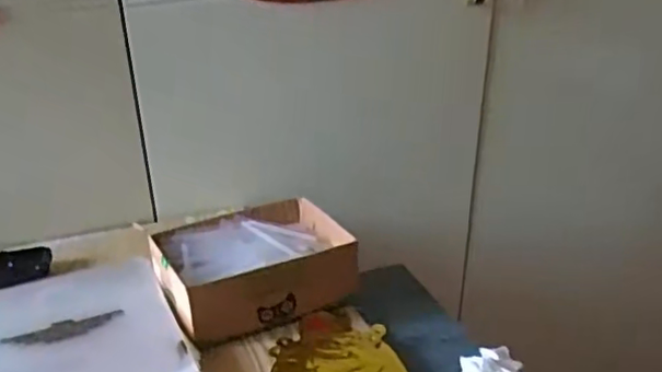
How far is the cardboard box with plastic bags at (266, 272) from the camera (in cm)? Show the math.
Edge pixels: (166, 293), (357, 240)
Physical span ~ 20.9 cm
Span in the image = sqrt((357 - 166)**2 + (293 - 240)**2) = 198 px
Focal length ~ 680 px
Distance from the camera = focal length * physical span / span in the image = 680 * 20.9 / 198 = 71.8 cm
